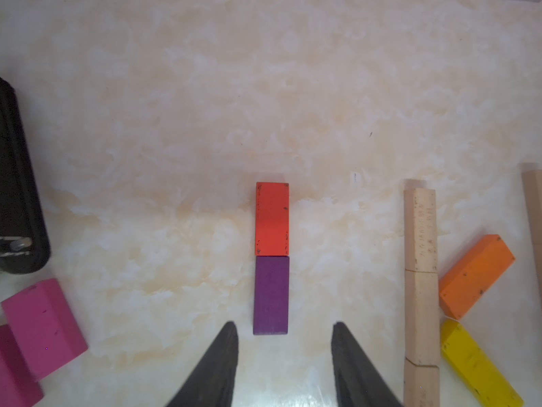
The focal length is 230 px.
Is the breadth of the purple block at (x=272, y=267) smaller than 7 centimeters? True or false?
True.
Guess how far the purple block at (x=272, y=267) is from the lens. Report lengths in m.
0.197 meters.
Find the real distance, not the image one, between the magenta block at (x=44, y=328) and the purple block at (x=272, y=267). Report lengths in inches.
6.7 inches.
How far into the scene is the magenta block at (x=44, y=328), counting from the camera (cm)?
16.8 centimeters.
